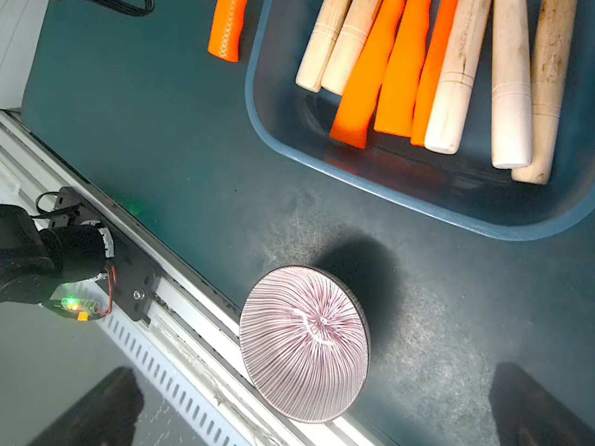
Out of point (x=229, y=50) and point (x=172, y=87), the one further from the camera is point (x=172, y=87).
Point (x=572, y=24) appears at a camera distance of 9.2 inches.
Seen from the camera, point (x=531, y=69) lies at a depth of 9.8 inches.
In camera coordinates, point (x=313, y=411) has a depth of 11.9 inches.
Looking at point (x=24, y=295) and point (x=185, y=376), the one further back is point (x=185, y=376).
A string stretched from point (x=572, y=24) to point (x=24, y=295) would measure 20.1 inches.
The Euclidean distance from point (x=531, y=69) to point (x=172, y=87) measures 14.0 inches.
